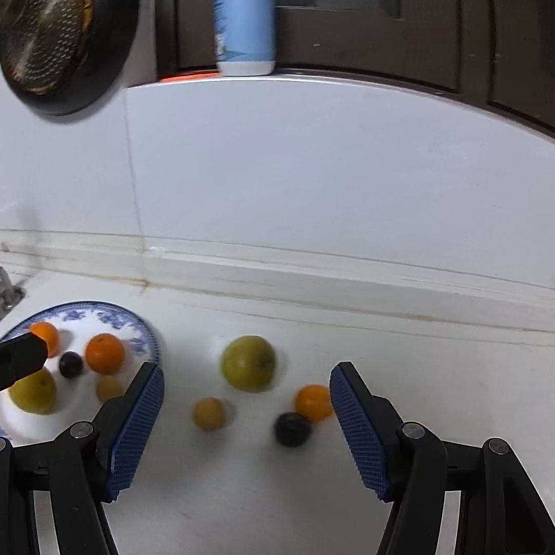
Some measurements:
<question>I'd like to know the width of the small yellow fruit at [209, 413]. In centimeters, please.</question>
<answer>~2.8 centimeters</answer>
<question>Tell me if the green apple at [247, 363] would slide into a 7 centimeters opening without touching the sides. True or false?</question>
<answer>true</answer>
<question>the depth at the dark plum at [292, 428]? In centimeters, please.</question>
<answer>~21.7 centimeters</answer>
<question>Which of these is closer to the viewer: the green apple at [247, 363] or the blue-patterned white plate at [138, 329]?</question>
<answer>the green apple</answer>
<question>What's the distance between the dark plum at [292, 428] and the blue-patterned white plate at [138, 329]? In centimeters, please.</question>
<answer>~18.9 centimeters</answer>
